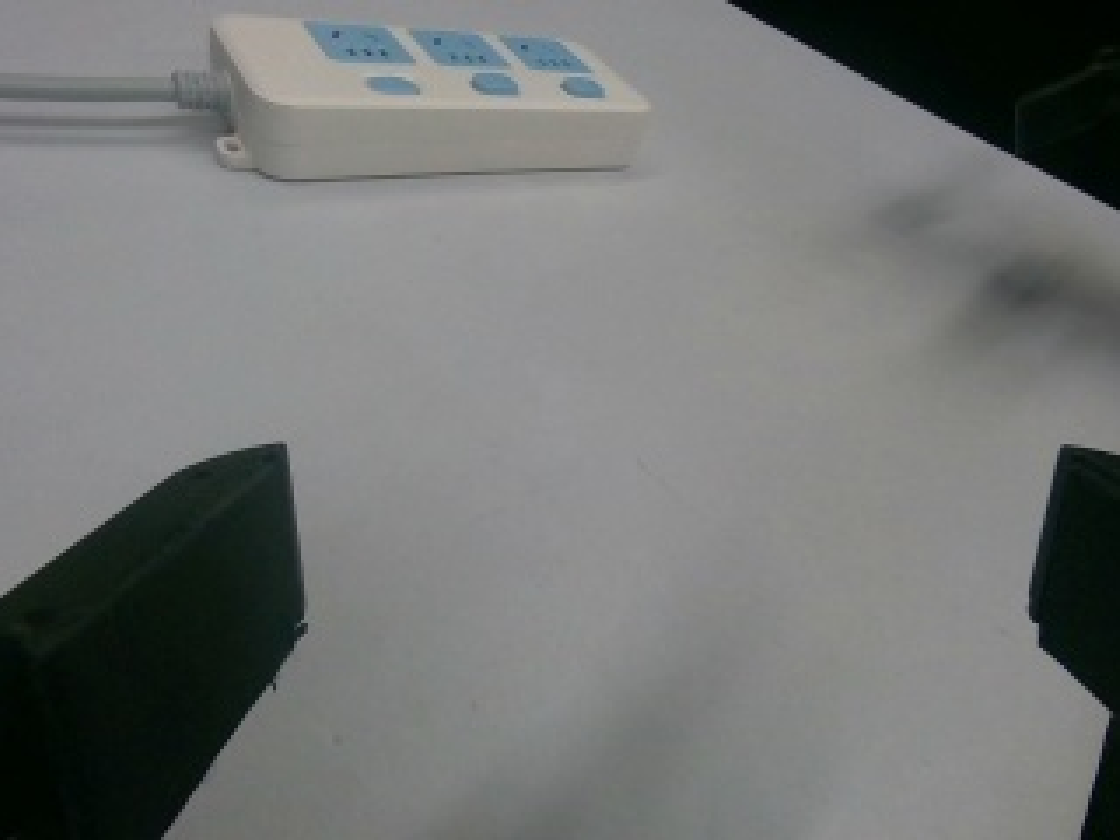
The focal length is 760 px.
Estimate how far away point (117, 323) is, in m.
0.20
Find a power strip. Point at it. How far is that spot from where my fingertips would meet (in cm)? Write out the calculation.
Where the fingertips would meet: at (659, 470), depth ≈ 11.4 cm
Power strip: at (369, 99), depth ≈ 25.9 cm
Ahead = object depth − fingertip depth = 25.9 − 11.4 = 14.5 cm
Right of the fingertips ≈ -8.7 cm
Down from the fingertips ≈ -11.7 cm
Total distance = √(ahead² + right² + down²) = √(14.5² + (-8.7)² + (-11.7)²) = 20.6 cm
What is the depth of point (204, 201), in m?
0.24
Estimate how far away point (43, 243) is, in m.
0.21
